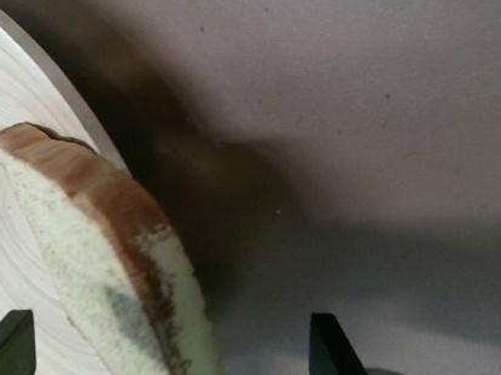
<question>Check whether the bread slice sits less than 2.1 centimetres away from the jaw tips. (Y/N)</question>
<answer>N</answer>
